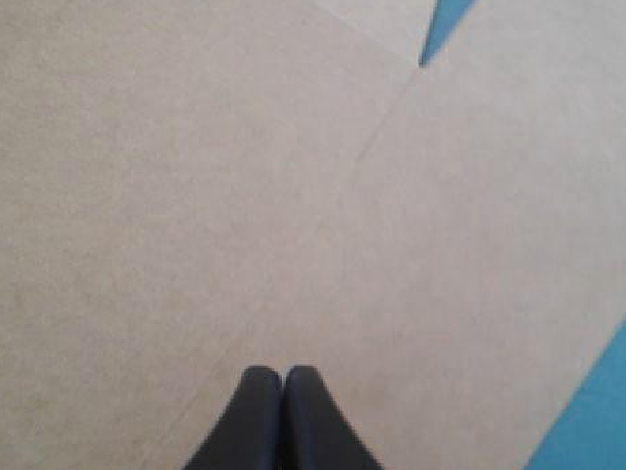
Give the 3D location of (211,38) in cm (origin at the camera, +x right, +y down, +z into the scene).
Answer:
(-3.9, -7.6, 25.8)

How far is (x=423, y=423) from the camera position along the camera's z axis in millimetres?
229

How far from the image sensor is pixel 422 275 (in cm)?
23.9

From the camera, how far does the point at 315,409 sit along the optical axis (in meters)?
0.101

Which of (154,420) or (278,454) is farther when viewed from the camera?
(154,420)

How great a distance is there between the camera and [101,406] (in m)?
0.234

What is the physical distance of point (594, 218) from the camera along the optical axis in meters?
0.240

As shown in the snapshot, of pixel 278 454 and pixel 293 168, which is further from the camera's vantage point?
pixel 293 168

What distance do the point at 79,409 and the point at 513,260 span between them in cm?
16.1

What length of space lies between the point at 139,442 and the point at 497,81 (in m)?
0.182

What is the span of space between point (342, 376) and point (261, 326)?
3.3 centimetres

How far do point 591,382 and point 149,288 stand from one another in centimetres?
15.5

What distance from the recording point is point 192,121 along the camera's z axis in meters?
0.252

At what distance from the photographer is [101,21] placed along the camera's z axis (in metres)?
0.261

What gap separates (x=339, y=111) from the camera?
25.1cm

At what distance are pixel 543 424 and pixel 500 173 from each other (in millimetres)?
86

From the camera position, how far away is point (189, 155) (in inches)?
9.85

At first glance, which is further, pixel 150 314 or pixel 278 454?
pixel 150 314

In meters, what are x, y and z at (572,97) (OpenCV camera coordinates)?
(0.092, -0.049, 0.248)

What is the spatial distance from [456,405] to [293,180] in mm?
97

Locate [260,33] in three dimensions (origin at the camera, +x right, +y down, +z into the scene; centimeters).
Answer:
(-2.0, -7.7, 25.8)
